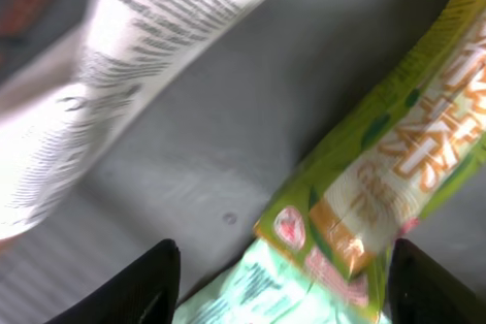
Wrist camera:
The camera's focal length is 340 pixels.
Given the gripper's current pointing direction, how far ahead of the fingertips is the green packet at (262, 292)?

4 centimeters

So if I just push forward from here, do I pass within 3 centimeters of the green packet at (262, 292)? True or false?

False

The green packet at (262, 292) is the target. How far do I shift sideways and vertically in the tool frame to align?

1 centimeter to the left, 7 centimeters down

